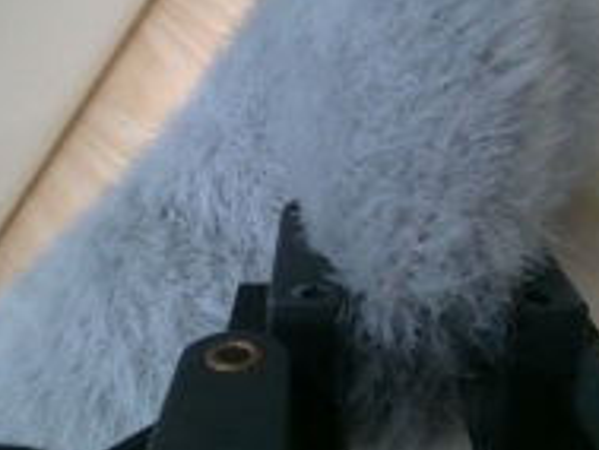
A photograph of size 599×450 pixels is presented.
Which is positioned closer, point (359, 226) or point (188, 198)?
point (359, 226)

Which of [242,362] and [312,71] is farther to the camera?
[312,71]

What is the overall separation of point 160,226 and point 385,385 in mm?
54

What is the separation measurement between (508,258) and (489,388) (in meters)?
0.017

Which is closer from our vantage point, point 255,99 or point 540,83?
point 540,83

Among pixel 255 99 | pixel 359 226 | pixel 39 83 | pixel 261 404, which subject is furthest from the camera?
pixel 39 83

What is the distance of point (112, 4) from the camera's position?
227mm

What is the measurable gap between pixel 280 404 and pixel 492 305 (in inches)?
1.22

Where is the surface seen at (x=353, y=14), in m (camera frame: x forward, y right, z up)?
(0.091, 0.007, 0.028)

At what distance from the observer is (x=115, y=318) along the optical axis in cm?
12.0

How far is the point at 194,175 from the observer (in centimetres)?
12.2

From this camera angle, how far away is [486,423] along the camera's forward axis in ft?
0.283

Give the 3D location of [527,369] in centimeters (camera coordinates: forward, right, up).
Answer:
(7.6, 2.6, -1.6)

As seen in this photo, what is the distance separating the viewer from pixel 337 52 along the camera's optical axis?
9.2 centimetres

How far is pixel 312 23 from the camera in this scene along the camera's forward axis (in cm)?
9.6

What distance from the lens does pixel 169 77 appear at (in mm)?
226

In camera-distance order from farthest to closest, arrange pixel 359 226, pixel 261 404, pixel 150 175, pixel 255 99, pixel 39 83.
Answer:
1. pixel 39 83
2. pixel 150 175
3. pixel 255 99
4. pixel 359 226
5. pixel 261 404

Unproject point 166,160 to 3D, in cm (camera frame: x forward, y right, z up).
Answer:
(13.3, -2.5, 1.3)

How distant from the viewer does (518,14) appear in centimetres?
8.2

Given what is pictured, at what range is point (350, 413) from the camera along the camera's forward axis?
0.293 ft
